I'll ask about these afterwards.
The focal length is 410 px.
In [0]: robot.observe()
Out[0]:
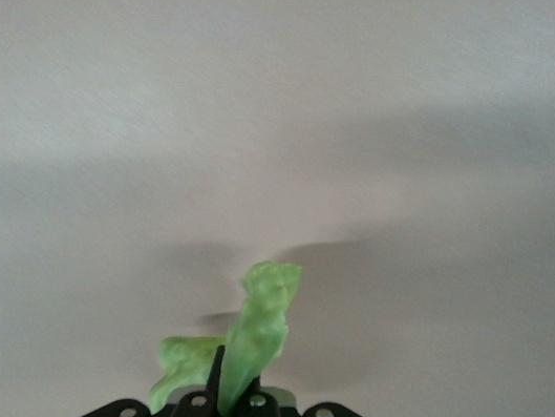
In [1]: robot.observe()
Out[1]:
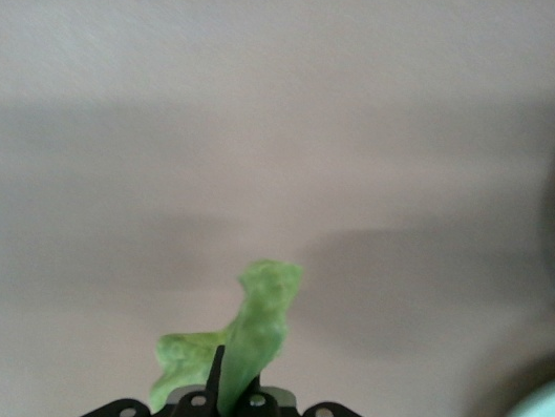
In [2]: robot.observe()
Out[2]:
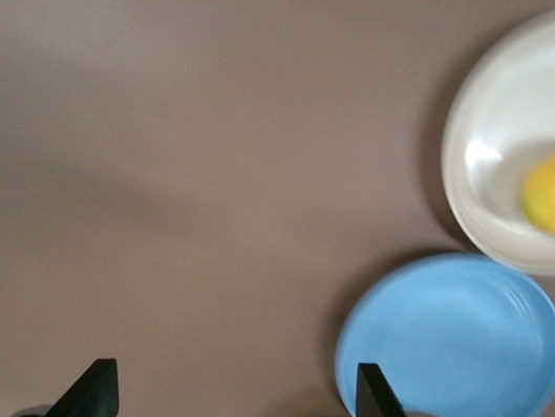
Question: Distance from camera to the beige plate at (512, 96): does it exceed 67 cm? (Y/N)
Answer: N

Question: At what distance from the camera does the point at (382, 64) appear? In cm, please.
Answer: That's 31.2 cm.

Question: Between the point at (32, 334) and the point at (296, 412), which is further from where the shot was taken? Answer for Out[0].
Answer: The point at (32, 334), I'd say.

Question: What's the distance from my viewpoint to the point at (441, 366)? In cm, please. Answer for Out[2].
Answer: It's 35.2 cm away.

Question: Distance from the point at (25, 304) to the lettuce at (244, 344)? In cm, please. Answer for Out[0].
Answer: I'd say 16.2 cm.

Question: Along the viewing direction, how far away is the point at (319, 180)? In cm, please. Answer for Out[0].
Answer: 20.8 cm, roughly.

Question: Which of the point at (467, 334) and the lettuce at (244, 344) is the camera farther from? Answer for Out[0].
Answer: The point at (467, 334) lies farther out.

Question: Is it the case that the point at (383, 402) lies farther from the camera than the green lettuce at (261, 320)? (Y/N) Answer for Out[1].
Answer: Y

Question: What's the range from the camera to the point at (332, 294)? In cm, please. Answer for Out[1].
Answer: The point at (332, 294) sits about 25.9 cm away.

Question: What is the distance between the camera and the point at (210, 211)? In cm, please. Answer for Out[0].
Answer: Depth: 21.4 cm.

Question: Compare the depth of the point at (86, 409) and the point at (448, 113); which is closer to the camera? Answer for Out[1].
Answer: It's the point at (448, 113).

